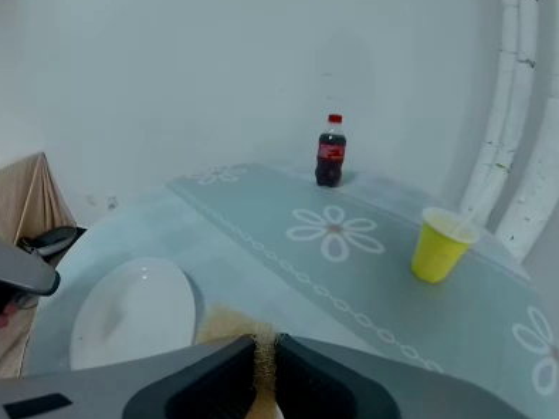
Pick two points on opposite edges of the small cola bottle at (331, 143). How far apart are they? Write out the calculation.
Actual size: about 15.6 cm
Opposite edges: (326, 185), (336, 114)
Size in the image = sqrt((336 - 326)^2 + (185 - 114)^2) = 72 px
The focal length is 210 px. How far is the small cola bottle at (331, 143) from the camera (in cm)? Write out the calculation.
Depth = focal length * actual size / size in the image = 210 * 15.6 / 72 = 45.5 cm
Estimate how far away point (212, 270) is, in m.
0.258
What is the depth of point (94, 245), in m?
0.295
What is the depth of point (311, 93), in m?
0.666
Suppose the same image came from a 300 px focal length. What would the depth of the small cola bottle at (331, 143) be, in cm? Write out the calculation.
Depth = focal length * actual size / size in the image = 300 * 15.6 / 72 = 65.0 cm
